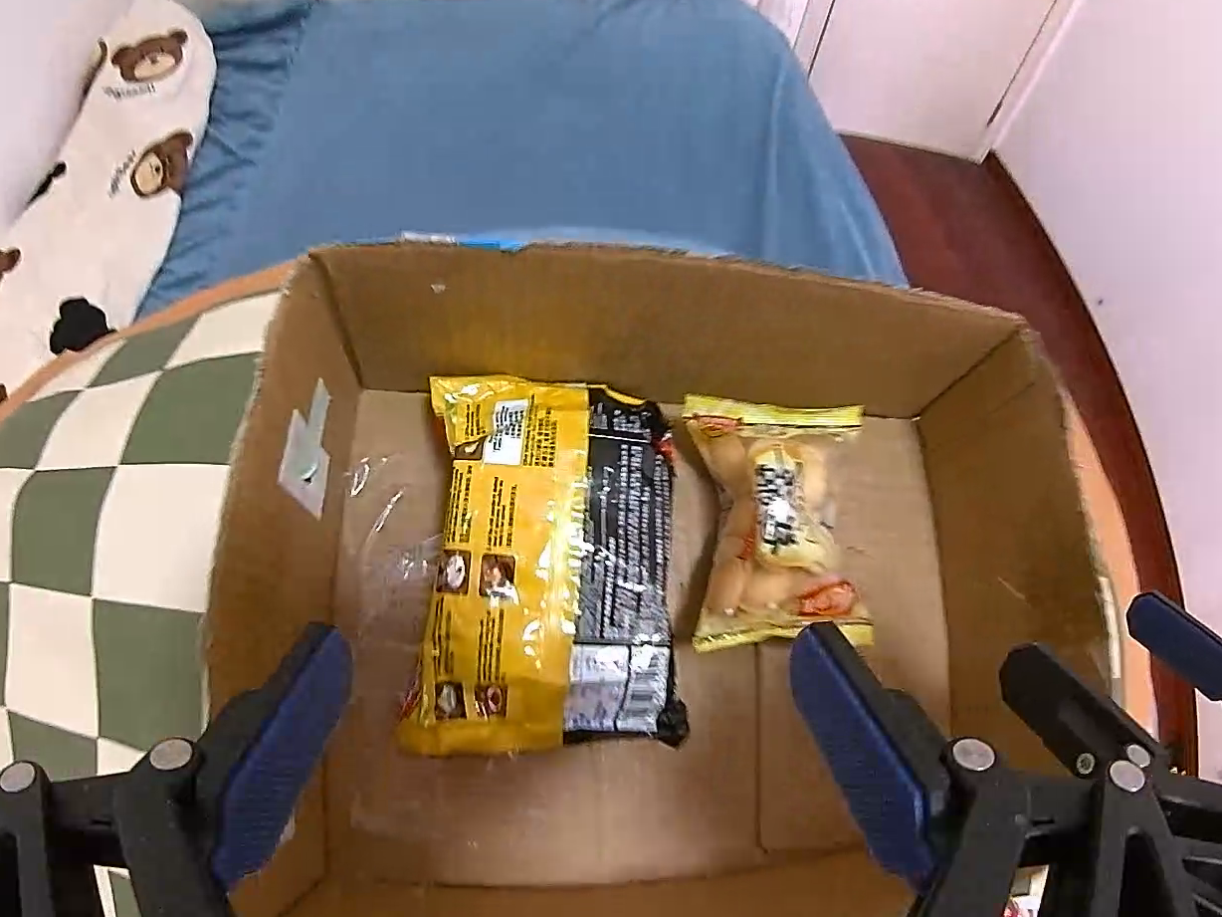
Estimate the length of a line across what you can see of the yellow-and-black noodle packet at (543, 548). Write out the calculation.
True size: about 14.7 cm
Opposite edges: (543, 383), (543, 749)
Size in pixels = 749 - 383 = 366 px
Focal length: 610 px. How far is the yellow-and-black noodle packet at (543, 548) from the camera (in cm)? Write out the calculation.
Distance from the camera = focal length * true size / size in pixels = 610 * 14.7 / 366 = 24.5 cm
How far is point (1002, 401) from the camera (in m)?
0.256
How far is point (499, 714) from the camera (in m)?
0.215
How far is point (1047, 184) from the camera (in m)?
1.445
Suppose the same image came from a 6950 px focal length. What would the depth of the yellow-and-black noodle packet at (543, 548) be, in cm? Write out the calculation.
Distance from the camera = focal length * true size / size in pixels = 6950 * 14.7 / 366 = 279.1 cm
